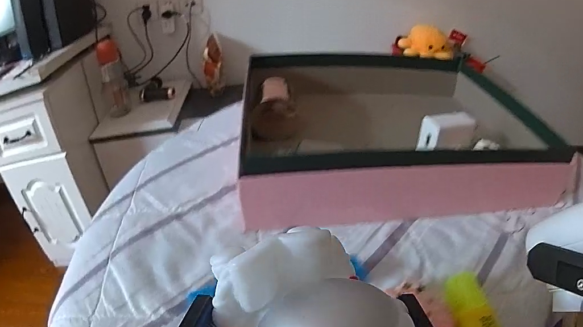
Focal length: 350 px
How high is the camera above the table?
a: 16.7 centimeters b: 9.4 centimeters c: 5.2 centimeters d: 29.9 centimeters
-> a
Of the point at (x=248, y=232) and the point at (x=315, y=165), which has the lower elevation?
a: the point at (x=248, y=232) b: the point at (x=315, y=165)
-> a
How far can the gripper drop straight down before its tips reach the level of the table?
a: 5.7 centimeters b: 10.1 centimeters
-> a
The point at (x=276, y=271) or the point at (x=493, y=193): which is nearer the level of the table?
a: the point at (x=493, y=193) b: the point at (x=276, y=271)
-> a
